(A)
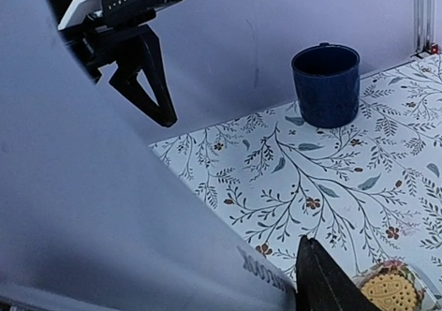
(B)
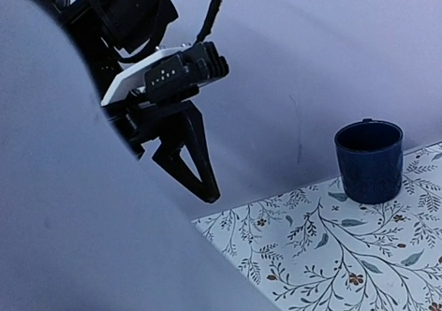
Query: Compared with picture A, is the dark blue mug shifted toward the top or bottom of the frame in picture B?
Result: bottom
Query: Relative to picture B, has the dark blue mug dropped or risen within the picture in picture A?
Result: risen
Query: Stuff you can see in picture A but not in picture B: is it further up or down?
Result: down
